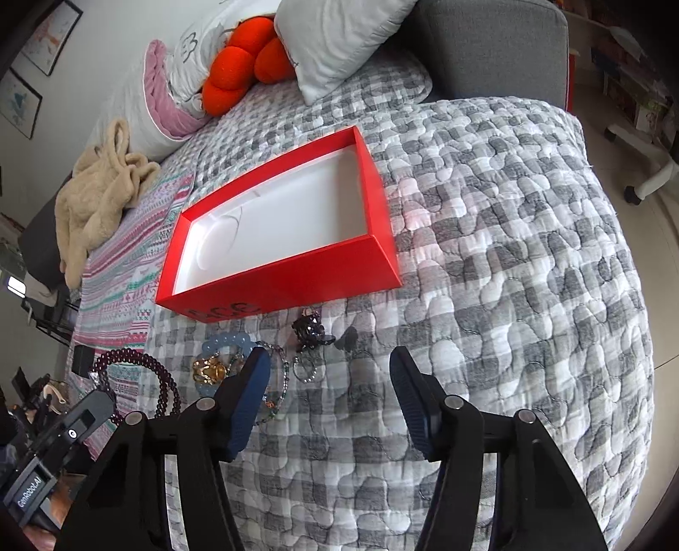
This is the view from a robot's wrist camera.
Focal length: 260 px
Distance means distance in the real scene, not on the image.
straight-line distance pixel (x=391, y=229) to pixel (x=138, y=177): 32.5 in.
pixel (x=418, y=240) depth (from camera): 6.3 in.
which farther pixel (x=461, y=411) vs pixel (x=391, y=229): Pixel (x=391, y=229).
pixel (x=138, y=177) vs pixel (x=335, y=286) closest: Pixel (x=335, y=286).
